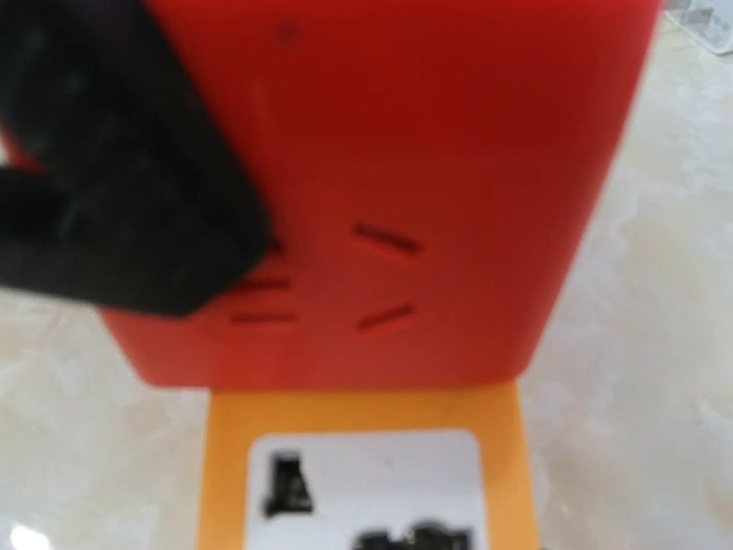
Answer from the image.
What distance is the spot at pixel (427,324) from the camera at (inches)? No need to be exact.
3 in

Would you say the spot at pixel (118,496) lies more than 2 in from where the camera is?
Yes

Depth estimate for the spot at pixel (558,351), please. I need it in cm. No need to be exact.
13 cm

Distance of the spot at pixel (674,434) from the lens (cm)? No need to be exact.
12 cm

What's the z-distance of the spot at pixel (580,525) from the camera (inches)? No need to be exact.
4 in

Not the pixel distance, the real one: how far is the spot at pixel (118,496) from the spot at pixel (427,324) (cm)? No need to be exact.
9 cm

